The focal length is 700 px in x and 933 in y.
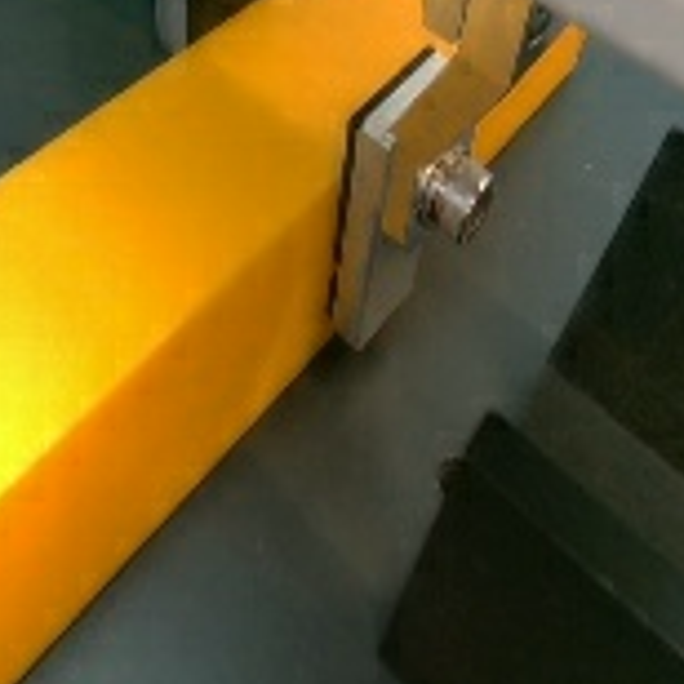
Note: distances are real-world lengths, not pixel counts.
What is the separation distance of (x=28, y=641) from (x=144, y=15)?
0.142 metres

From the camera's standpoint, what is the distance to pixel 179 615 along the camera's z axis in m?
0.115

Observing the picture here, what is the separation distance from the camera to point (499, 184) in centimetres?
18.1

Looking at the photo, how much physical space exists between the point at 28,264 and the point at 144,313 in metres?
0.019

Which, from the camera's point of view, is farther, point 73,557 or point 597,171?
point 597,171

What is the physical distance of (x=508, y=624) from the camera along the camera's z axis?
9.0cm

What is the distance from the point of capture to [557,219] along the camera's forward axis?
0.179m

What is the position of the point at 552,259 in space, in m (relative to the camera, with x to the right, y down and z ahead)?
(0.049, -0.014, 0.171)

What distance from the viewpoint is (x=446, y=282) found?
162mm

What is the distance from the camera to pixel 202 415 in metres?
0.114

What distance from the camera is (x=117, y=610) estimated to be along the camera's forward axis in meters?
0.113

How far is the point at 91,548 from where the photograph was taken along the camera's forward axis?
103 millimetres

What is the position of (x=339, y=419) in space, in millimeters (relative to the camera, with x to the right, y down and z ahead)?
(-1, 12, 140)

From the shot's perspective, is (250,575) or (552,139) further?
(552,139)

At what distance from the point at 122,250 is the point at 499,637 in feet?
0.218

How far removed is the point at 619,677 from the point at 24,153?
148 mm

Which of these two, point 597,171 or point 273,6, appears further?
point 597,171
